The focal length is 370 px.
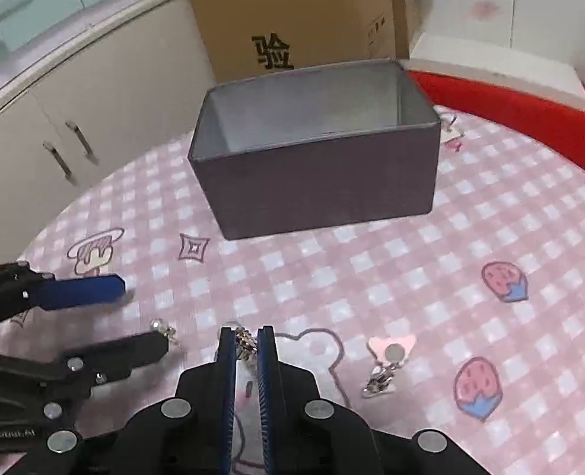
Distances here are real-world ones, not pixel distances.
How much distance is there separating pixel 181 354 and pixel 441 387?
0.461 feet

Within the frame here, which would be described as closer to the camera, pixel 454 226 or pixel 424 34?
pixel 454 226

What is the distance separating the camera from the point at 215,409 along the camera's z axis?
8.1 cm

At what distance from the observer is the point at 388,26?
2.884ft

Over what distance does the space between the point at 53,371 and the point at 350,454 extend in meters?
0.117

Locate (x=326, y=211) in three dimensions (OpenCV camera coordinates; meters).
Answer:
(0.021, -0.016, 0.226)

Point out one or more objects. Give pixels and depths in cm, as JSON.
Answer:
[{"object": "pink bow", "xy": [385, 357], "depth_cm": 17.0}, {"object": "open grey rectangular tin box", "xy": [314, 158], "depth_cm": 19.5}]

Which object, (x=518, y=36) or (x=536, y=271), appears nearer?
(x=536, y=271)

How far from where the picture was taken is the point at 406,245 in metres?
0.217

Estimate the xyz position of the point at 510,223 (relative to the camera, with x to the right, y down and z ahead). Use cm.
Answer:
(14.6, -1.0, 21.4)

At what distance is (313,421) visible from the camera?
2.98 inches

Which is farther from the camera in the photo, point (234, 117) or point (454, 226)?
point (234, 117)

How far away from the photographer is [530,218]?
213 millimetres

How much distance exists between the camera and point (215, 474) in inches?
2.52

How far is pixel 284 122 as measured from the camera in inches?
11.00

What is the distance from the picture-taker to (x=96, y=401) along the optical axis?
0.579ft

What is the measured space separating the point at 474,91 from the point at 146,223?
110.1 centimetres

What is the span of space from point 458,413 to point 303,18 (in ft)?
2.682
